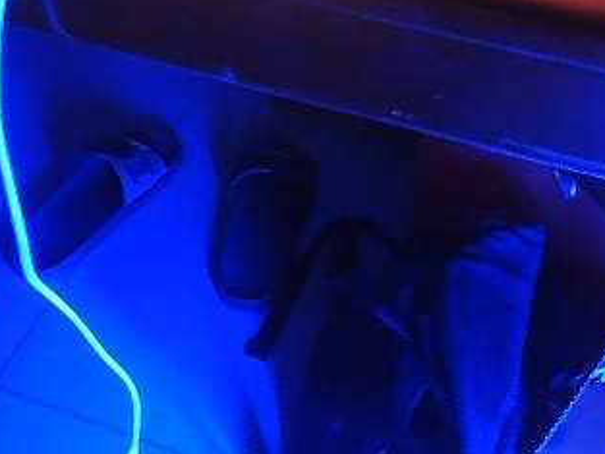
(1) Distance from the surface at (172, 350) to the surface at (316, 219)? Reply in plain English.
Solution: The real-world distance between the surface at (316, 219) and the surface at (172, 350) is approximately 282 mm.
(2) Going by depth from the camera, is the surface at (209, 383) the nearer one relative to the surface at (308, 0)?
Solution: No.
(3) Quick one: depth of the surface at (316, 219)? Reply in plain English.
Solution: Looking through the camera, the surface at (316, 219) is about 1240 mm away.
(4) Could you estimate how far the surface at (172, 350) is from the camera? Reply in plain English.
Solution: Measured from the camera, the surface at (172, 350) is 1101 mm away.
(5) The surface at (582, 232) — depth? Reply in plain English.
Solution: The camera sees the surface at (582, 232) at a depth of 805 mm.
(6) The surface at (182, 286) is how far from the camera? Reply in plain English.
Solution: The range from the camera to the surface at (182, 286) is 1168 mm.
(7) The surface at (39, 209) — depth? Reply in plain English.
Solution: The scene depth at the surface at (39, 209) is 1194 mm.
